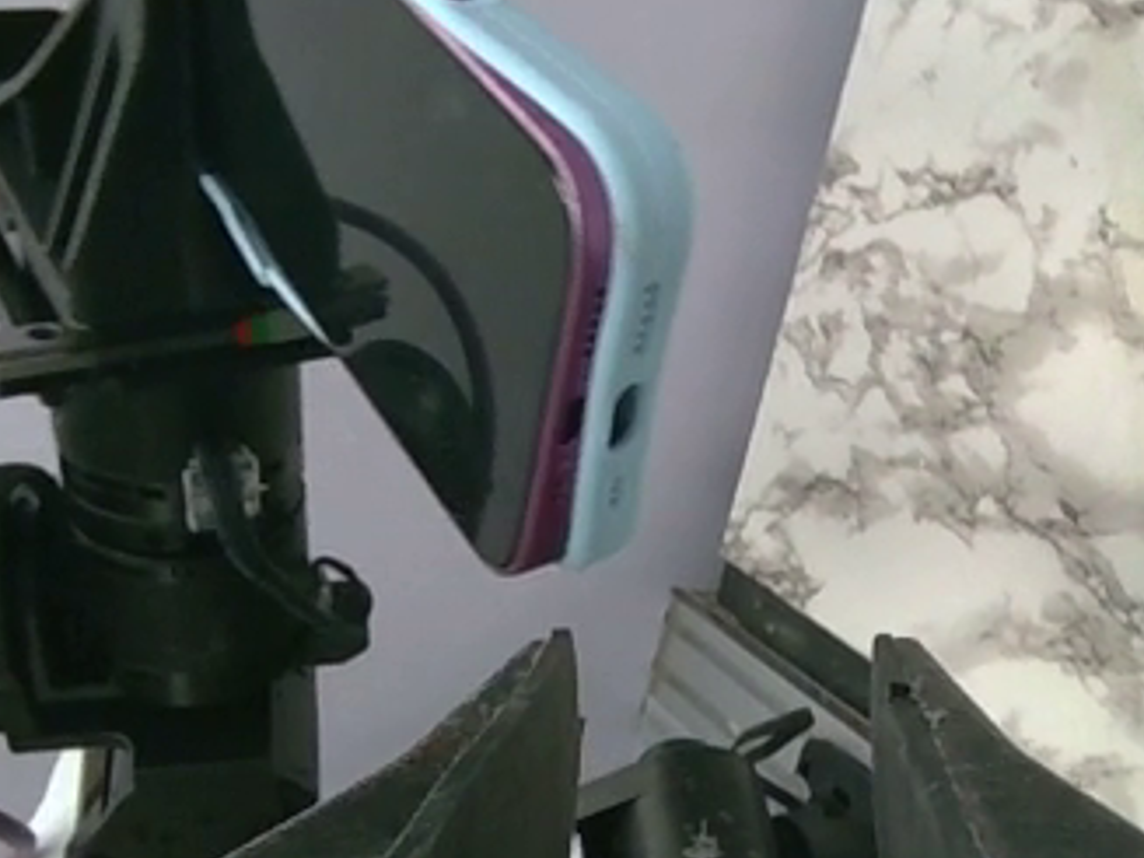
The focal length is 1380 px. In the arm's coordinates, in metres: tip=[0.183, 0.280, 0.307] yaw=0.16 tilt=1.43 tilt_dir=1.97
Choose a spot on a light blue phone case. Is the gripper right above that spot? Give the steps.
Light blue phone case: pixel (648, 194)
Going straight down, the gripper lands: right of the picture
Gap right in the picture: about 0.008 m (as if seen from straight overhead; perspective puts the point's pixel left of the landing spot)
Gap up in the picture: about 0.052 m
Picture right, in the arm's axes = (cos(yaw), sin(yaw)) = (cos(0.16), sin(0.16)) = (0.987, 0.159)
Picture up, in the arm's axes = (-sin(yaw), cos(yaw)) = (-0.159, 0.987)
Move = gap right * picture right + gap up * picture up = 0.008 * (0.987, 0.159) + 0.052 * (-0.159, 0.987) = (0.000, 0.053) m
Goal = tip + move = (0.183, 0.280) + (0.000, 0.053) = (0.183, 0.333) m
Distance to move = sqrt(0.000^2 + 0.053^2) = 0.053 m
Lined up (within 0.02 m)? 0.053 >= 0.02, so no
